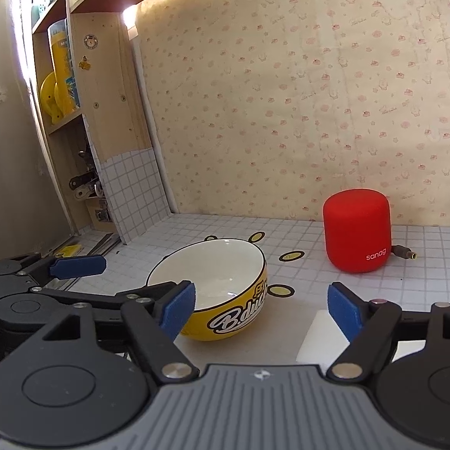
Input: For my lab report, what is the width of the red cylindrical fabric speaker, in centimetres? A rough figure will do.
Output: 8
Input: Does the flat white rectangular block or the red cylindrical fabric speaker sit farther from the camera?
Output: red cylindrical fabric speaker
